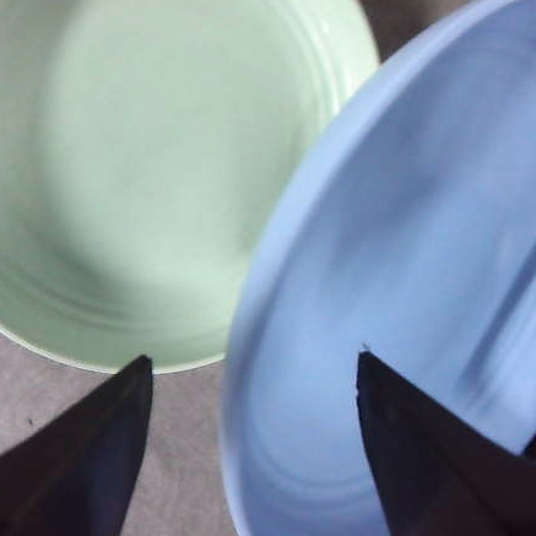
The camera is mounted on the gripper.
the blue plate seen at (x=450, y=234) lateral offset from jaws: 6.8 cm right.
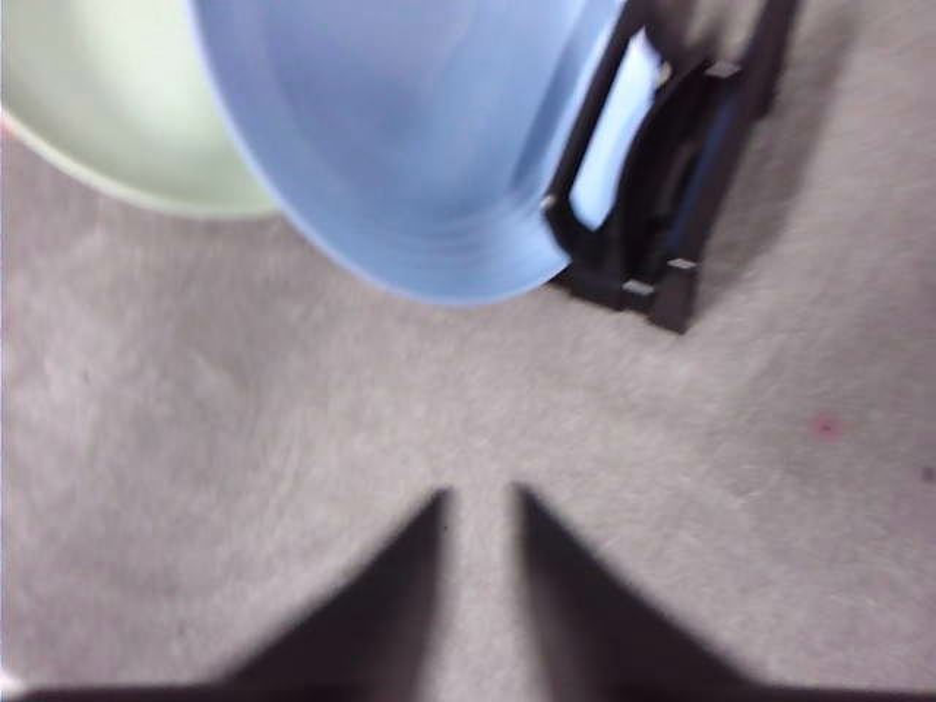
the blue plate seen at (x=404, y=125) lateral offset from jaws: 2.8 cm left.
